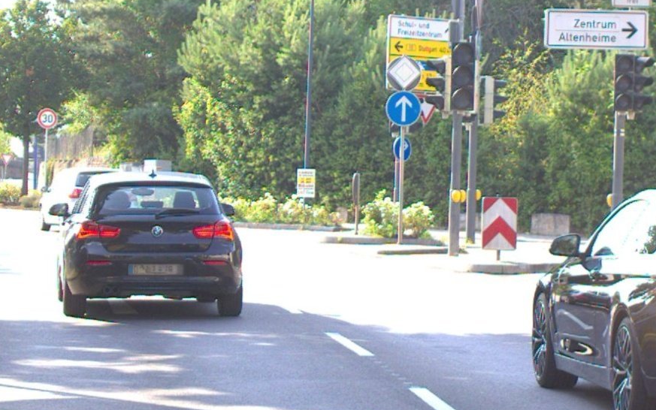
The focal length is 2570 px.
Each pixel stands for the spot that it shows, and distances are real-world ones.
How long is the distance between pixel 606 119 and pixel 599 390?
45.2 metres

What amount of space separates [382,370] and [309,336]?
12.0ft

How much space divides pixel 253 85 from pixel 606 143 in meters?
13.3

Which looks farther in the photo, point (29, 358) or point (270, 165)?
point (270, 165)

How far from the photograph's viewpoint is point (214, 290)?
24529mm

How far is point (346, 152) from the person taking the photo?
6768 cm

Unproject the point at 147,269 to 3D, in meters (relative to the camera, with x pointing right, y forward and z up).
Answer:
(-1.72, 24.49, -0.61)

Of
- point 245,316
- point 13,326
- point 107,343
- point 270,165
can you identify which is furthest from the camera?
point 270,165

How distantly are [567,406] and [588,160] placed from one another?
45625mm

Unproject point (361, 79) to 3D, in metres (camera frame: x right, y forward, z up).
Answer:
(0.88, 67.54, 3.26)

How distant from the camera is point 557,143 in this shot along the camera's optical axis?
6245cm

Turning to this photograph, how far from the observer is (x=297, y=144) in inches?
2739

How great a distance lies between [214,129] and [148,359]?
54.1 m

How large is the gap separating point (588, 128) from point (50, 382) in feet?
146

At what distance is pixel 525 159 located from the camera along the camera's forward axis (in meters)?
62.7

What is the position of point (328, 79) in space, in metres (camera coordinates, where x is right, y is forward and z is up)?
(0.03, 68.57, 3.31)

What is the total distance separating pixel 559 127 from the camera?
6228cm

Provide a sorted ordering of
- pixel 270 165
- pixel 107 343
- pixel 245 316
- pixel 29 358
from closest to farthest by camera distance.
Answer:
pixel 29 358 < pixel 107 343 < pixel 245 316 < pixel 270 165

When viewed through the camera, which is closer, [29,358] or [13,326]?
[29,358]

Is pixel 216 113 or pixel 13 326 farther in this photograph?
pixel 216 113

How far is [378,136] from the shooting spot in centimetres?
6651

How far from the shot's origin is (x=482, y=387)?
17.7 m

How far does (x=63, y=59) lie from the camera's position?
261 feet
